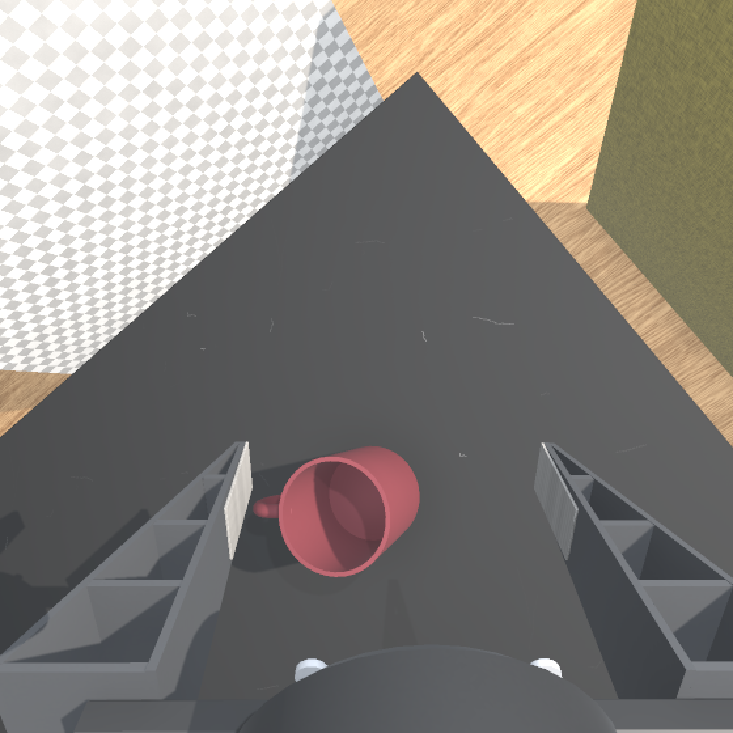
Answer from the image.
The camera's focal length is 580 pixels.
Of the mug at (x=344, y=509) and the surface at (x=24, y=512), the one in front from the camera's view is the mug at (x=344, y=509).
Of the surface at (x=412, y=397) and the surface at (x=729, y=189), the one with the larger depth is the surface at (x=729, y=189).
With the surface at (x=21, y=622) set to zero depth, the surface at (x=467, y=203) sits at -10.2 centimeters.
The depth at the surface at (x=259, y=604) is 49.7 centimeters.
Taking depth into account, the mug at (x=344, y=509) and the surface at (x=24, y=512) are 33.7 centimeters apart.
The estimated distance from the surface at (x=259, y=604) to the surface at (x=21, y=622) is 26.0 centimeters.
